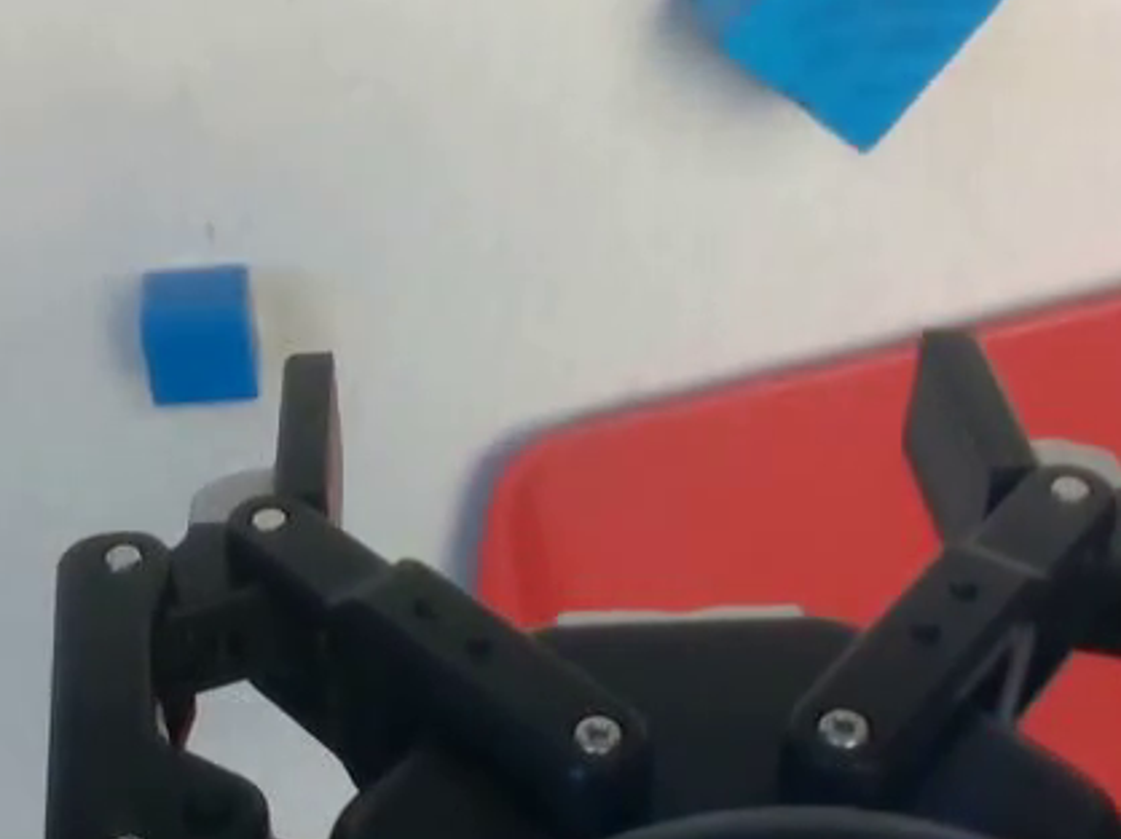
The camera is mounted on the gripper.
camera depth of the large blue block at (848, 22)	37.6 cm.
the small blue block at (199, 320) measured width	3.1 cm.
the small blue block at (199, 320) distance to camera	44.2 cm.
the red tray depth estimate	51.8 cm.
